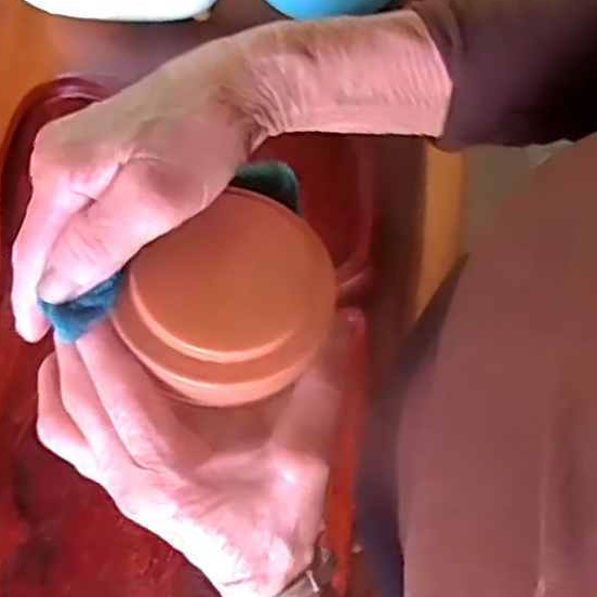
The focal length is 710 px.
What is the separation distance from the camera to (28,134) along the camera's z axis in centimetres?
56.8

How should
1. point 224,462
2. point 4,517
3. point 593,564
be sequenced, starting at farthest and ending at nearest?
point 4,517 → point 224,462 → point 593,564

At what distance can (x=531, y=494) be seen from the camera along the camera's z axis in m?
0.21

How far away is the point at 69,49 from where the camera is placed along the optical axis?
65.3 centimetres

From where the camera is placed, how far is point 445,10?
0.30 metres

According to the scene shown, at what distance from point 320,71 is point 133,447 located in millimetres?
168

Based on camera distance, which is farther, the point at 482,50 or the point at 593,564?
the point at 482,50

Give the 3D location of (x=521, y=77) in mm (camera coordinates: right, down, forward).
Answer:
(98, -97, 302)

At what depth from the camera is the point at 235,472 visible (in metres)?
0.29

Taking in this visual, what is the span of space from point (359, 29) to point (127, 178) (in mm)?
116

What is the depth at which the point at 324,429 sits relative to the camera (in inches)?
11.81

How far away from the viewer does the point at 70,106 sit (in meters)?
0.56

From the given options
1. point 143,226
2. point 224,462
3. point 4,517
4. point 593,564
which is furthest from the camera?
point 4,517

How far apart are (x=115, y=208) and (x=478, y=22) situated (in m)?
0.17

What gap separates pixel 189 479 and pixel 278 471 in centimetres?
3.5

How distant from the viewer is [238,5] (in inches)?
25.24

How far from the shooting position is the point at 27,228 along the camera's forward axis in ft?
0.93

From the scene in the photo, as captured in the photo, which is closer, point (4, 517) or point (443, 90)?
point (443, 90)

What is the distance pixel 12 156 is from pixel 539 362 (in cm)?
47.4

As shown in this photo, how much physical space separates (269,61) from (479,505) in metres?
0.18

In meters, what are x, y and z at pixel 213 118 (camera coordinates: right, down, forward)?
(-0.032, -0.068, 0.267)

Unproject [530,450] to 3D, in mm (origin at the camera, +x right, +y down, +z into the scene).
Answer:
(70, 46, 214)

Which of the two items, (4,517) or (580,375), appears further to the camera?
(4,517)
